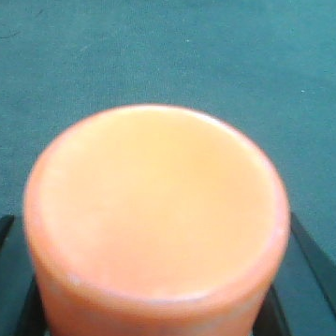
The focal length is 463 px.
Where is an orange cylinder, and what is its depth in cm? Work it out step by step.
Position in the image: (157, 189)
Edges: (25, 230), (289, 230)
Apparent span = 289 - 25 = 264 px
True span: about 4.5 cm
Depth = focal length * true span / apparent span = 463 * 4.5 / 264 = 7.9 cm
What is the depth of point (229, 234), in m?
0.078
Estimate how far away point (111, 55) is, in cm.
63.2
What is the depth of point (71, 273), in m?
0.073
